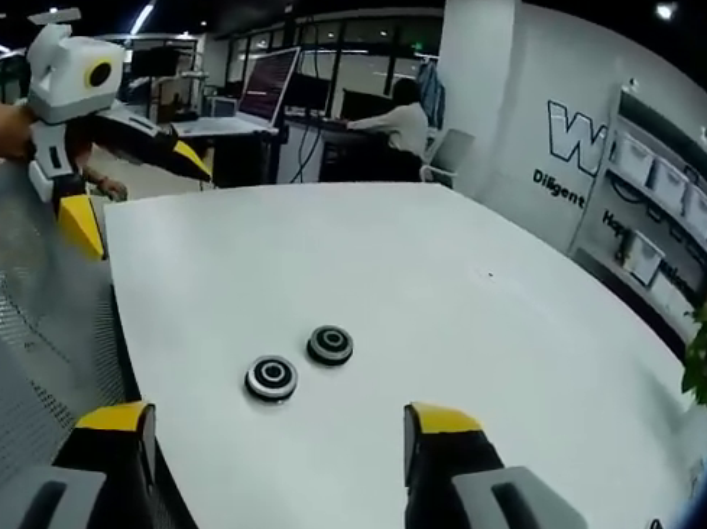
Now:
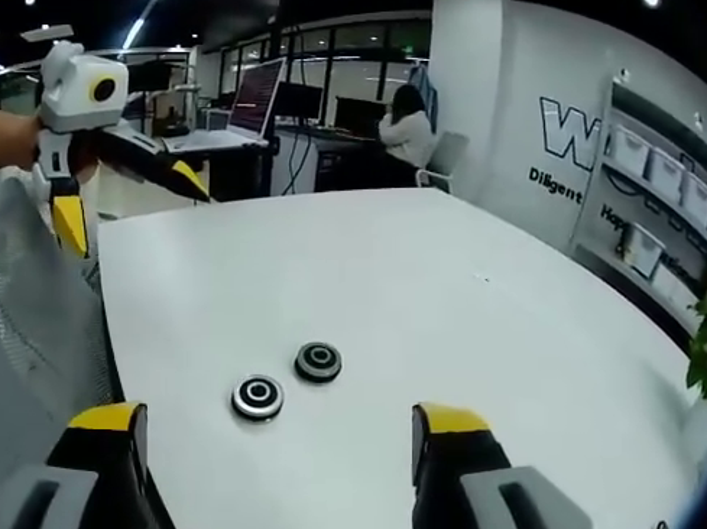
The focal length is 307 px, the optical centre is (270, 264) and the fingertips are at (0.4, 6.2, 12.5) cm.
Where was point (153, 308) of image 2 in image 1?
[163, 291]
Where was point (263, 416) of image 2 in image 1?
[277, 397]
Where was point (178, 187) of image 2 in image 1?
[180, 168]
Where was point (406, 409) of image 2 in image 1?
[401, 409]
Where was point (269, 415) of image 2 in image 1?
[282, 396]
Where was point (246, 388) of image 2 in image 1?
[260, 368]
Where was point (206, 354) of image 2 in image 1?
[217, 336]
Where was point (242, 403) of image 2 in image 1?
[256, 384]
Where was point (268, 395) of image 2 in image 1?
[282, 376]
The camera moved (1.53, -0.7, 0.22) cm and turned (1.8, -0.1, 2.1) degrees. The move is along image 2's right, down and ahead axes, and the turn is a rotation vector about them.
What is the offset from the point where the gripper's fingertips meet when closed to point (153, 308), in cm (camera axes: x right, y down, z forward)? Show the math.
Match in image 1: (163, 291)
Lens distortion: too large to triangulate
Depth by eye ≈ 34.0 cm
Right of the camera ≈ -13.8 cm
Down from the camera ≈ 5.2 cm
From the fingertips = (right, down, depth) − fingertips = (-13.8, 5.2, 34.0) − (0.4, 6.2, 12.5) = (-14.2, -1.0, 21.5) cm
Would closing now pinch that exact spot? no
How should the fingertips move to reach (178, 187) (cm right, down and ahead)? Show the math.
Match in image 1: (180, 168)
Lens distortion: small
Without the rotation = (180, 168) rotated by (-1.8, 0.1, -2.1) degrees = (178, 182)
Parallax in y = 182 − 187 = -5 px, too small to triangulate
Depth by eye ≈ 27.0 cm
Right of the camera ≈ -8.6 cm
Down from the camera ≈ -7.2 cm
From the fingertips = (right, down, depth) − fingertips = (-8.6, -7.2, 27.0) − (0.4, 6.2, 12.5) = (-9.0, -13.4, 14.5) cm
Would closing now pinch that exact spot? no
